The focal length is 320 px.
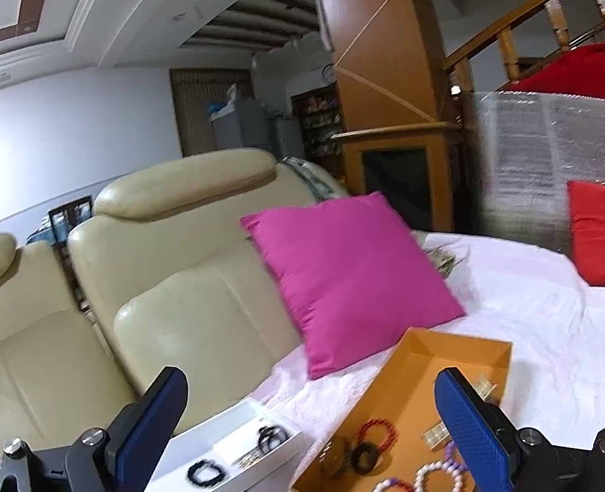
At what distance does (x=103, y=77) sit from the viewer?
10.222ft

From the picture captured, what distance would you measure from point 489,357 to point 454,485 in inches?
9.58

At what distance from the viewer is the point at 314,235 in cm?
63.5

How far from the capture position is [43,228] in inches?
94.24

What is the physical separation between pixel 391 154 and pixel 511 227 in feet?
1.858

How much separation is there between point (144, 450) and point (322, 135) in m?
5.672

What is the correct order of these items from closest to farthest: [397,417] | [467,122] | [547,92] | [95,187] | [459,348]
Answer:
[397,417], [459,348], [547,92], [467,122], [95,187]

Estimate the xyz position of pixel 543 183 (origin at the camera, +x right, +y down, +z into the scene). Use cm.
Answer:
(89.6, -26.5, 92.4)

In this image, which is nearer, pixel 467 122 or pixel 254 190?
pixel 254 190

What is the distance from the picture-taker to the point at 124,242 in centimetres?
61.1

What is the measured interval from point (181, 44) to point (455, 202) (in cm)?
397.1

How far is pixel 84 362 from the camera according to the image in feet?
1.697

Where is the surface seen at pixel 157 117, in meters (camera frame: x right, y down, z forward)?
(-1.988, -1.820, 3.802)

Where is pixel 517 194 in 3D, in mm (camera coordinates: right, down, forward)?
(825, -224, 1016)

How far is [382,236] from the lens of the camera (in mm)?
672

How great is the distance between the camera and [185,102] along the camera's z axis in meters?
4.098

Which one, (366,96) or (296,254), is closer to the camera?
(296,254)

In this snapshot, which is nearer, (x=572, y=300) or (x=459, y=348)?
(x=459, y=348)

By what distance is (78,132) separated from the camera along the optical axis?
117.68 inches

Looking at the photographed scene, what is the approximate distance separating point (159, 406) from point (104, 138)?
4.270 meters

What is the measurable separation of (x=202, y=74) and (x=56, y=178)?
2.648 meters

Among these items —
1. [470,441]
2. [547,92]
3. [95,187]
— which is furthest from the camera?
[95,187]

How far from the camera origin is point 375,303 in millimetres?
574
